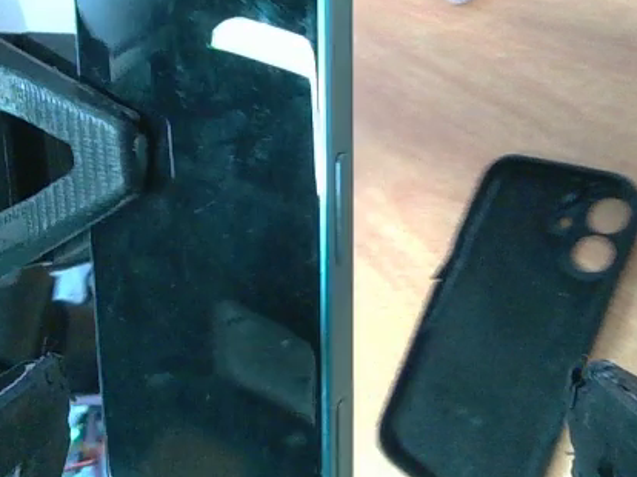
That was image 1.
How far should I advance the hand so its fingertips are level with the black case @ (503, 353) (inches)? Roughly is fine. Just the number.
5
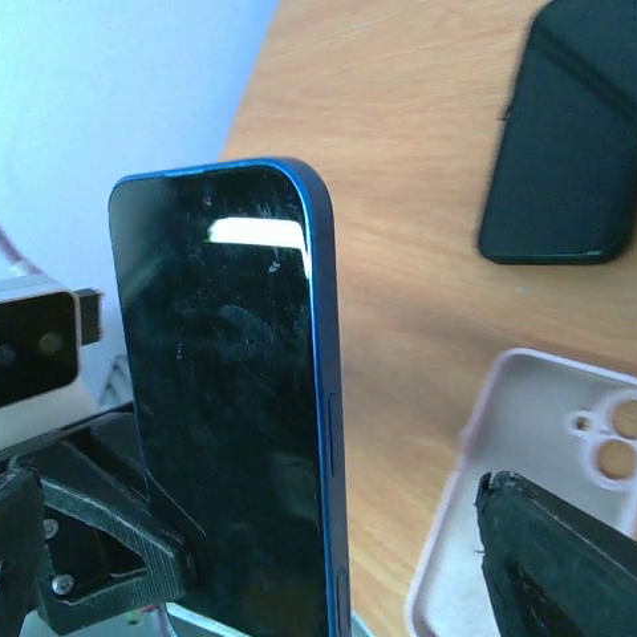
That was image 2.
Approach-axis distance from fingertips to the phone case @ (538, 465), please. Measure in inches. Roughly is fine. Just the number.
4
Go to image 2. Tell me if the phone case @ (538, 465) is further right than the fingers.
yep
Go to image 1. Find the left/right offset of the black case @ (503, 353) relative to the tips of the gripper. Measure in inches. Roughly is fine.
right by 3
